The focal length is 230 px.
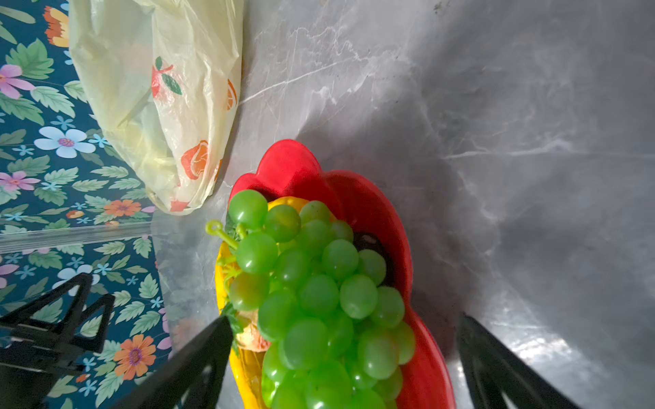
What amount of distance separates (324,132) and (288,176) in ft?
0.18

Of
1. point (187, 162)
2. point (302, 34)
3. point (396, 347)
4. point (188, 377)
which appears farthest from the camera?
point (187, 162)

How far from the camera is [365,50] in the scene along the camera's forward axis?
7.17 inches

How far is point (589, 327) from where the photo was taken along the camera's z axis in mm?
106

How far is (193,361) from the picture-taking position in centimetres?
7.1

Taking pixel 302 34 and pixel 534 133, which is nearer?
pixel 534 133

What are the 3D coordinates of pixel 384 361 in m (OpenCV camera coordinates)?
(0.017, 0.063, 0.094)

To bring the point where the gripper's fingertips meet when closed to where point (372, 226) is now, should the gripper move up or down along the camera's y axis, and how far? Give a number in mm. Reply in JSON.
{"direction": "up", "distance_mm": 34}

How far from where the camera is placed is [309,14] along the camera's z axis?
0.739ft

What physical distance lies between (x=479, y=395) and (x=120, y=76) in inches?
21.84

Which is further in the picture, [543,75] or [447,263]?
[447,263]

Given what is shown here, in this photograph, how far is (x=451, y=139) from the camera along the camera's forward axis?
142 mm

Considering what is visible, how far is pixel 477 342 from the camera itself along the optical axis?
0.264 feet

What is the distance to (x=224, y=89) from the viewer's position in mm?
279

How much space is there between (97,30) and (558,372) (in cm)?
55.4

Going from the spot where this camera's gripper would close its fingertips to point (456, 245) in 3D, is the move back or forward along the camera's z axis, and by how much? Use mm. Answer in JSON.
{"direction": "forward", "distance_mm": 48}

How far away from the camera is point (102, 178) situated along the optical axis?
635mm

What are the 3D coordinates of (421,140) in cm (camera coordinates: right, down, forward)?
(5.4, -3.6, 15.5)

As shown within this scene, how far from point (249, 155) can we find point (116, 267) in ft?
2.61

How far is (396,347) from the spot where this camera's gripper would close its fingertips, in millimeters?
27

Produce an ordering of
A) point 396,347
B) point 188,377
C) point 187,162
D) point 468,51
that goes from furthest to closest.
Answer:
point 187,162 > point 468,51 > point 396,347 > point 188,377

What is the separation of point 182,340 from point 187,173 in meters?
0.50

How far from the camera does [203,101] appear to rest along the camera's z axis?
263mm

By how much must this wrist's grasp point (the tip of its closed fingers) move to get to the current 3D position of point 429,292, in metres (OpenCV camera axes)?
(0.060, 0.009, 0.060)

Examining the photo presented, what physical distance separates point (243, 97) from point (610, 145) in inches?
14.01

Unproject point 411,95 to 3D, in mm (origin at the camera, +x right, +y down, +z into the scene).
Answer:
(48, -66, 159)

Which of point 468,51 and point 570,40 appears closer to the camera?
point 570,40
